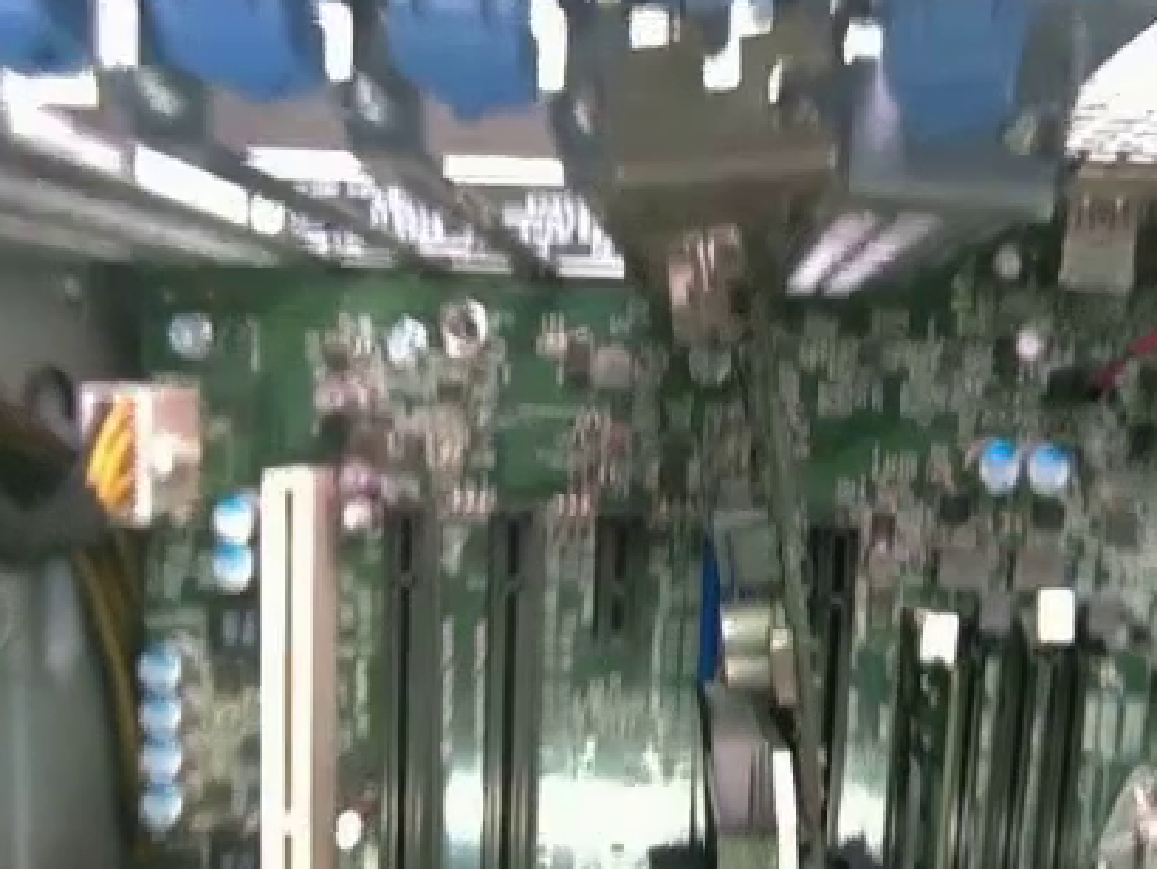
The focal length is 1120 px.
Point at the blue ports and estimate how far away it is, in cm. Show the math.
Position in the image: (238, 23)
Edge pixels: (153, 22), (314, 22)
Size in the image = 314 - 153 = 161 px
Physical size: about 1.3 cm
Distance from the camera = focal length * physical size / size in the image = 1120 * 1.3 / 161 = 9.0 cm
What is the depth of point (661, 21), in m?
0.103
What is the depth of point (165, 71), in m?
0.102
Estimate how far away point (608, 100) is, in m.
0.105
